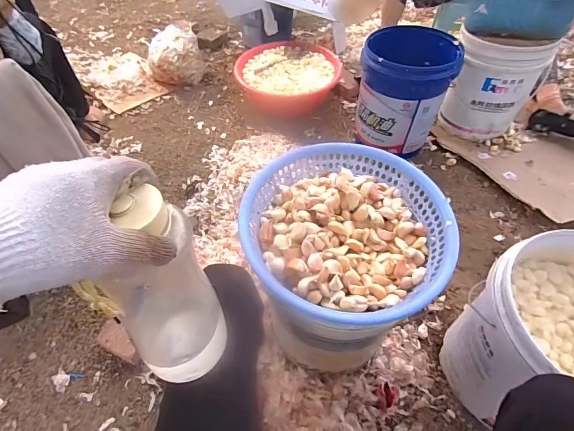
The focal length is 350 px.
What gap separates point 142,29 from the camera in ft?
6.45

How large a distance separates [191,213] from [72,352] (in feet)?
1.61

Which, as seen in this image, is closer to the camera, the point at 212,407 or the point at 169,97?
the point at 212,407

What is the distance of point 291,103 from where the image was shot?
1423mm

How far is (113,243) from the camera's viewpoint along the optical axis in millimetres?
235

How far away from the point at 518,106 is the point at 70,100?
161.0 cm

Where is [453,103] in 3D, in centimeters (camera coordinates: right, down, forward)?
(64.8, -44.2, 138.7)

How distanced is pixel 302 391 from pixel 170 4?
241.4cm

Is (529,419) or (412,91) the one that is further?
(412,91)

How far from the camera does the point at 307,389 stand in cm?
77.1

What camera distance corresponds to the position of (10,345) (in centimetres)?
83.4

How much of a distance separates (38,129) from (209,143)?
74.6 cm

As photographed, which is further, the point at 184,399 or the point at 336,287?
the point at 336,287

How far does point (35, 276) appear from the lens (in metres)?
0.21

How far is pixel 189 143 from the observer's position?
136.3 centimetres

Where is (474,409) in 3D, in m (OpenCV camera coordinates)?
(0.379, 0.392, 0.744)

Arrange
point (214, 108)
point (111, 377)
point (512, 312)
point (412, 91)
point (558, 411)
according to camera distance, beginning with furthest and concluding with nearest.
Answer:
point (214, 108) > point (412, 91) > point (111, 377) > point (512, 312) > point (558, 411)

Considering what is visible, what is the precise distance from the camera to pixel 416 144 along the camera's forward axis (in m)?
1.28

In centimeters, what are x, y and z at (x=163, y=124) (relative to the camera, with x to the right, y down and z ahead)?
(-52.9, -38.9, 143.3)

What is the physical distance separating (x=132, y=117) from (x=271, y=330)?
110.9 cm

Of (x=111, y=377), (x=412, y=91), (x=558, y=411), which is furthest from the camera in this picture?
(x=412, y=91)

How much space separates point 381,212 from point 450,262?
0.14 m

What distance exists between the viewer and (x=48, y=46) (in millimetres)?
971
